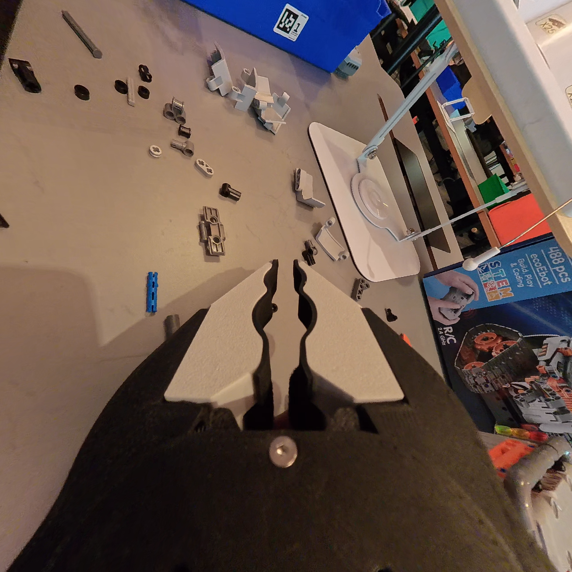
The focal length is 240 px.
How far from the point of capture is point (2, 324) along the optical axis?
0.344 ft

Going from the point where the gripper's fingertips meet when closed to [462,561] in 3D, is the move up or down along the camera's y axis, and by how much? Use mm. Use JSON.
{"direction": "down", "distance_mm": 58}

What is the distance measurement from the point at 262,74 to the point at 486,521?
388 mm

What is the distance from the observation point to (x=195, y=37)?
238 mm

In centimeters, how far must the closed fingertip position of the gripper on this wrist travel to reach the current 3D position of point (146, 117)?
15.4

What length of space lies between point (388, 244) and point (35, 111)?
1.136 feet

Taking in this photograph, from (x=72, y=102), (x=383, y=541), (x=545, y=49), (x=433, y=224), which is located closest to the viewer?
(x=383, y=541)

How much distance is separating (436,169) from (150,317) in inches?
86.67

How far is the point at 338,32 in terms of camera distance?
1.107 feet

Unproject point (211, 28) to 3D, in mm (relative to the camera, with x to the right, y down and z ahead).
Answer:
(-79, -277, 258)

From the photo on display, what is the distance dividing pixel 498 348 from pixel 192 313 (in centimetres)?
33.3

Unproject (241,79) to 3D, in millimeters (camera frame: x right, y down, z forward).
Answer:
(-48, -223, 260)

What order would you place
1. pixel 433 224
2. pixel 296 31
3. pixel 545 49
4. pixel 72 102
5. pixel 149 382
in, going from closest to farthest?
1. pixel 149 382
2. pixel 72 102
3. pixel 545 49
4. pixel 296 31
5. pixel 433 224

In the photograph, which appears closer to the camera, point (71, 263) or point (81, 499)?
point (81, 499)

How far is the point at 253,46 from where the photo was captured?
29.4 cm

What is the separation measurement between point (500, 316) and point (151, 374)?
35.8 centimetres

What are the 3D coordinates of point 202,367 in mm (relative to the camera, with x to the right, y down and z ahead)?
(-25, 24, 71)

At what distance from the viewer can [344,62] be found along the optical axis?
408 mm

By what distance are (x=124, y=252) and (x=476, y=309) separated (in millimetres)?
371

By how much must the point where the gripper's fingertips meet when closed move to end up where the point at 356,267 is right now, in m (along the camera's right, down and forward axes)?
(0.080, -0.007, 0.124)

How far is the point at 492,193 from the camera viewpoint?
146.7 cm

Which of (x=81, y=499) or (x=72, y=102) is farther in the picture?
(x=72, y=102)

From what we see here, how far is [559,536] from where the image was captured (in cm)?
9.4

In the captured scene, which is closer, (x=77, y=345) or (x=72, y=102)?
(x=77, y=345)

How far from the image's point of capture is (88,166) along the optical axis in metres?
0.14

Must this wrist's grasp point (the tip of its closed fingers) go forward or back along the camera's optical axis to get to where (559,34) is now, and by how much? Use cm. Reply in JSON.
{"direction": "forward", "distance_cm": 2.3}

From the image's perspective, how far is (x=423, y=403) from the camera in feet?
0.21
